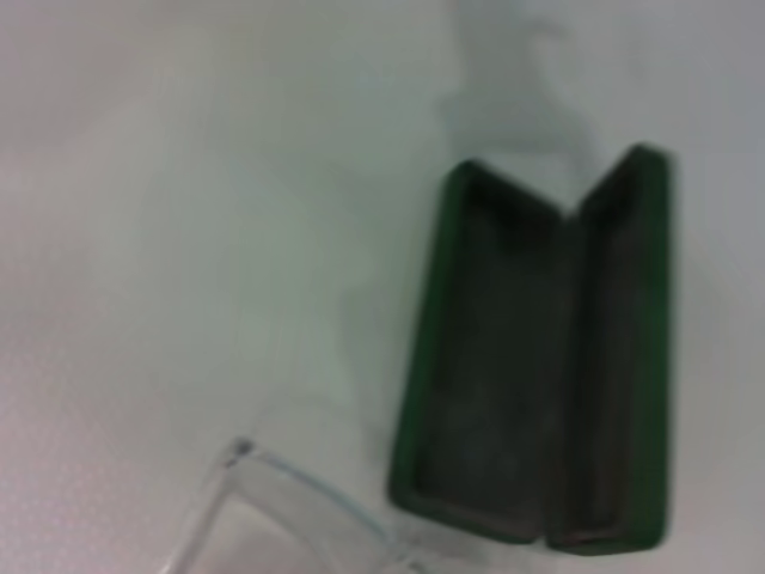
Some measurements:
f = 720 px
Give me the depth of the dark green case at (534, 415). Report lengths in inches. 12.8
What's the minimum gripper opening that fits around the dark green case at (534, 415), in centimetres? 9.9
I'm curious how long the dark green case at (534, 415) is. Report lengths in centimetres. 15.9
